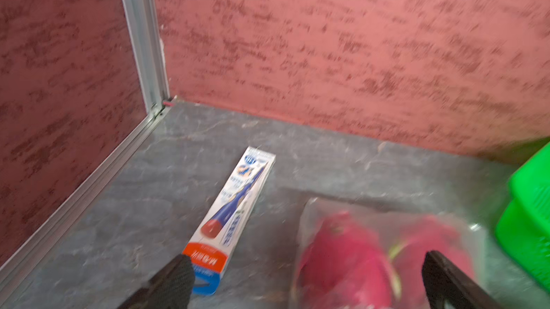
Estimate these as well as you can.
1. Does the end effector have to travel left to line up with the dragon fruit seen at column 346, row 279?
No.
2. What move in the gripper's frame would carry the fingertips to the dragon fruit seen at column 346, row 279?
Right 3.2 cm / down 10.3 cm / forward 5.9 cm.
